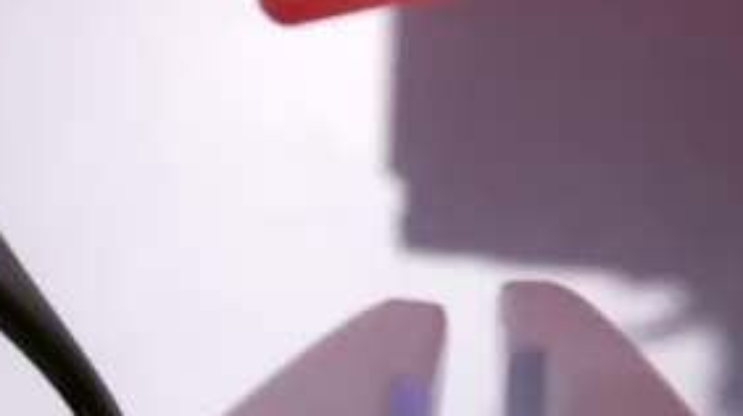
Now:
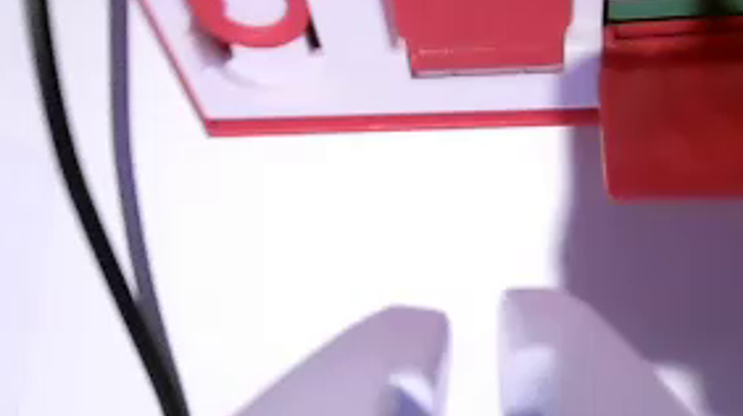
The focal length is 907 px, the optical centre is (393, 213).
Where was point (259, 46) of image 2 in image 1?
out of view
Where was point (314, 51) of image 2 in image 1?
out of view
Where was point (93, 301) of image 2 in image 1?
out of view
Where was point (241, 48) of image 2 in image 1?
out of view
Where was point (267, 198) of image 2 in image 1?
[105, 24]
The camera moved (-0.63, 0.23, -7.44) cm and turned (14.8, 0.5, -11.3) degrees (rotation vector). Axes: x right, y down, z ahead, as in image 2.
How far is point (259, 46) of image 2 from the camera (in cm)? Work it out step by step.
Same point in image 1: out of view, so can't triangulate
Depth by eye ≈ 15.0 cm
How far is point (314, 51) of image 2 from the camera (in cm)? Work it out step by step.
Same point in image 1: out of view, so can't triangulate
Depth by eye ≈ 15.5 cm
